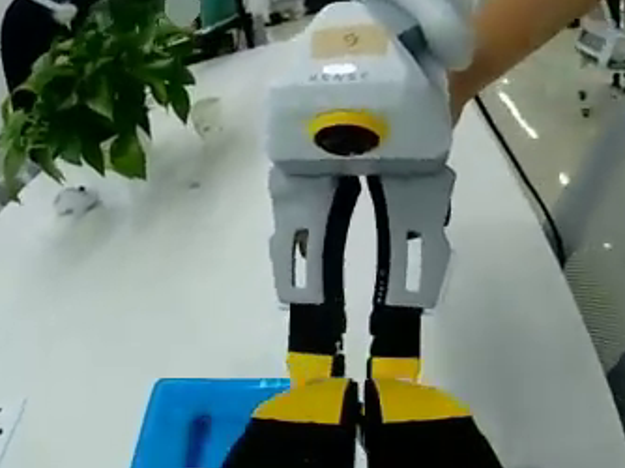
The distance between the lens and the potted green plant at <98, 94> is 452 mm.
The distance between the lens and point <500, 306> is 319 mm.
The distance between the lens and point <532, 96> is 2375 mm.
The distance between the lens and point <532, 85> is 2536 mm.
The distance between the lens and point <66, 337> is 411 mm.
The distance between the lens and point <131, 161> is 539 mm.
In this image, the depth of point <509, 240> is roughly 376 mm.
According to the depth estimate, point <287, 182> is 184 mm from the camera.
